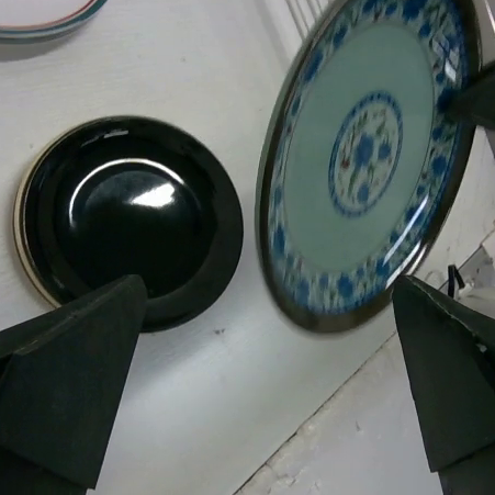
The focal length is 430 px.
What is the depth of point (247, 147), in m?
0.376
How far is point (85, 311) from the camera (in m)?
0.107
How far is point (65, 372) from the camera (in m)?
0.095
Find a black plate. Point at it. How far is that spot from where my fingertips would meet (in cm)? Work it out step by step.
Where the fingertips would meet: pixel (265, 285), depth ≈ 14.9 cm
Black plate: pixel (124, 195), depth ≈ 29.4 cm
Forward = object depth - fingertip depth = 29.4 - 14.9 = 14.5 cm
Right of the fingertips ≈ -10.3 cm
Down from the fingertips ≈ -4.5 cm
Total distance = √(forward² + right² + down²) = √(14.5² + (-10.3)² + (-4.5)²) = 18.3 cm
